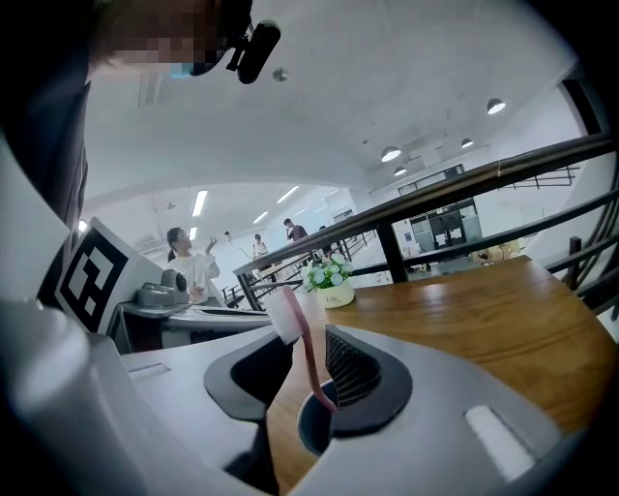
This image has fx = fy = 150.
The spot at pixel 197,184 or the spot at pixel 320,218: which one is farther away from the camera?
The spot at pixel 320,218 is more distant.
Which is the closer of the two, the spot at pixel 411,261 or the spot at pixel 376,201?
the spot at pixel 411,261
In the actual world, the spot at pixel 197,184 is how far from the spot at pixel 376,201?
That's roughly 6.55 m.
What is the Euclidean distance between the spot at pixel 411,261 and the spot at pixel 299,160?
I get 2.87 m.
